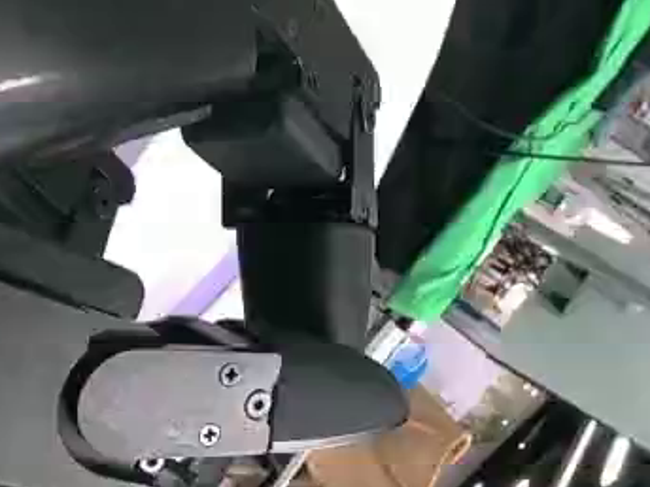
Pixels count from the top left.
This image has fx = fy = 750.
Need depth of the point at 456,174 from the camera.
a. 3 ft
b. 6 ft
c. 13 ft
a. 3 ft
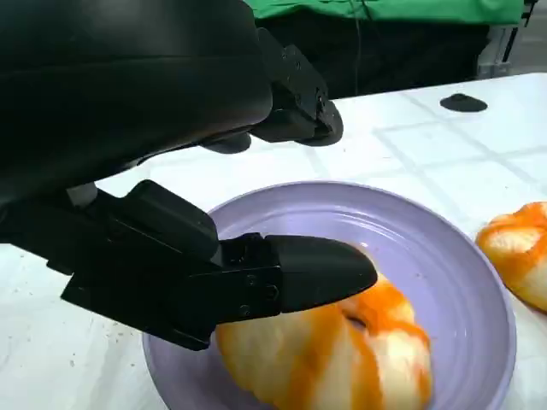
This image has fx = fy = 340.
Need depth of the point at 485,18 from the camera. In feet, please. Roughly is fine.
2 ft
